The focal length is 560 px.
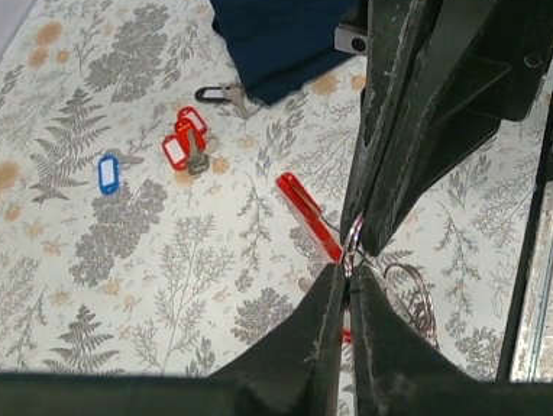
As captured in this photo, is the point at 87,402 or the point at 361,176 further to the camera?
the point at 361,176

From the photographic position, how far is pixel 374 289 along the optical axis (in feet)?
0.401

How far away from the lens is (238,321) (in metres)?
0.534

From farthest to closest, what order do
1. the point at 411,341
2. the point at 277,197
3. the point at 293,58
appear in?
1. the point at 293,58
2. the point at 277,197
3. the point at 411,341

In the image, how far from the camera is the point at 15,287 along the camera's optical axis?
24.95 inches

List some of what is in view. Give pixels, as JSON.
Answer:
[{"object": "red-tagged key", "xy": [306, 215]}]

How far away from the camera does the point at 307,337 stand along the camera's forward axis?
96mm

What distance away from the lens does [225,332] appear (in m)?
0.533

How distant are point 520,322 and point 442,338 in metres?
0.067

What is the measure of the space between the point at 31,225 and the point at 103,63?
0.222 m

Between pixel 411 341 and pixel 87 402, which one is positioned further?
pixel 411 341

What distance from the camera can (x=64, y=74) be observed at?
754mm

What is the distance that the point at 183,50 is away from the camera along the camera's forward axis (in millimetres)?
706

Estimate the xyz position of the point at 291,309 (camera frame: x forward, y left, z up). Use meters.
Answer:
(0.521, -0.015, -0.093)

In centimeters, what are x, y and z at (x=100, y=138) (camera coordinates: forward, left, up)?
(68.7, 20.2, 8.1)

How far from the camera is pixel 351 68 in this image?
2.012ft

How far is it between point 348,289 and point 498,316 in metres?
0.378

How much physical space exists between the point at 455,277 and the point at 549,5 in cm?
35.3
